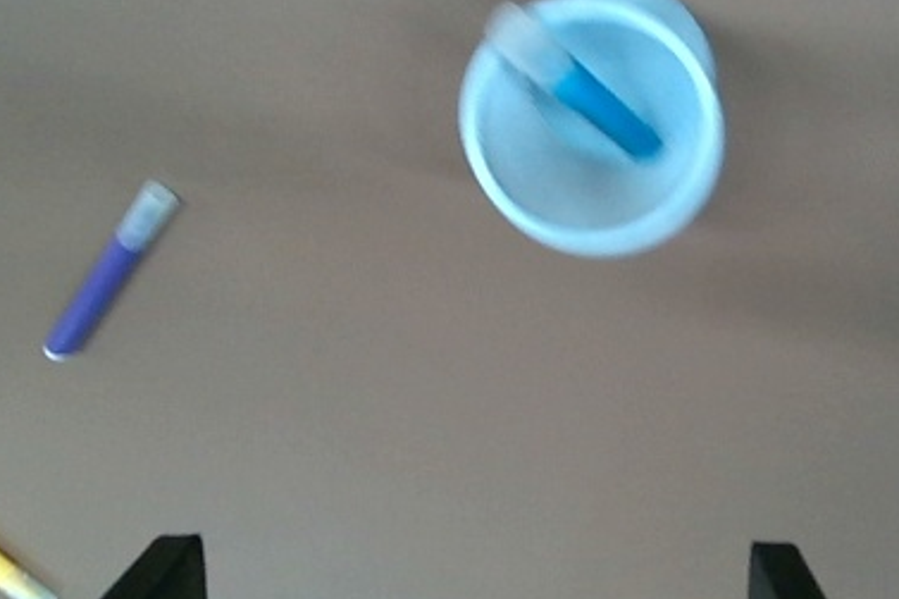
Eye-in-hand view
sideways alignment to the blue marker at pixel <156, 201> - Left 7 inches
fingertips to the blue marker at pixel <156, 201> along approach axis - 12 inches
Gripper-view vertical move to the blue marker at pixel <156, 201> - Up
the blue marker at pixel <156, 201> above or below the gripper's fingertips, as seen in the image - Above
